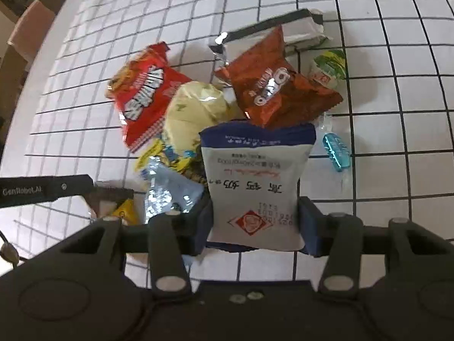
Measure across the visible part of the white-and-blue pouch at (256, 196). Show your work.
True size ≈ 6.1 cm
Opposite edges: (254, 249), (259, 126)
Size in the image = √((259 − 254)² + (249 − 126)²) = 123 px
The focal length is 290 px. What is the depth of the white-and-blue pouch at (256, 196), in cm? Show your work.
Depth = focal length × true size / size in the image = 290 × 6.1 / 123 = 14.4 cm
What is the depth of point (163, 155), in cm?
27.2
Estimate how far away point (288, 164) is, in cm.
13.2
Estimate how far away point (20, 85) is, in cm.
56.4
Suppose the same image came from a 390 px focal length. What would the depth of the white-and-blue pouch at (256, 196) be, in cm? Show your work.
Depth = focal length × true size / size in the image = 390 × 6.1 / 123 = 19.3 cm
